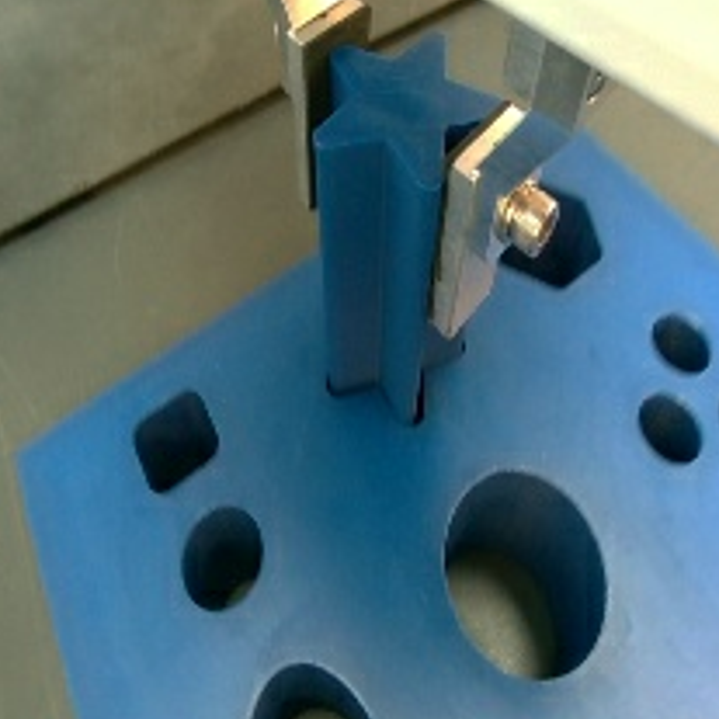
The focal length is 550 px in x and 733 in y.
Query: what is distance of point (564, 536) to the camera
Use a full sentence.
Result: Point (564, 536) has a depth from the camera of 16.3 centimetres.
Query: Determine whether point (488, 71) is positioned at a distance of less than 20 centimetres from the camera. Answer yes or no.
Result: no
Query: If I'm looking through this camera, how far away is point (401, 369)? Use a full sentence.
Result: From the lens, point (401, 369) is about 15.1 centimetres away.
